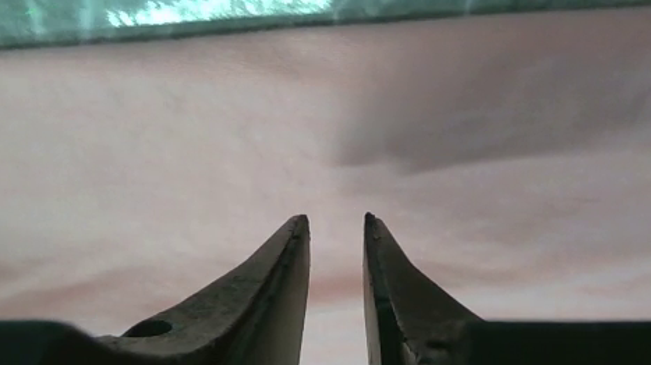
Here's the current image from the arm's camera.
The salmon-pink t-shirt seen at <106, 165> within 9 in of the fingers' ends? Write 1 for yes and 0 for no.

1

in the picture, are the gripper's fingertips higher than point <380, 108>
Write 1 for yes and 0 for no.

0

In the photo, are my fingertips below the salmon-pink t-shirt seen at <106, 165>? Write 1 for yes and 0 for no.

1

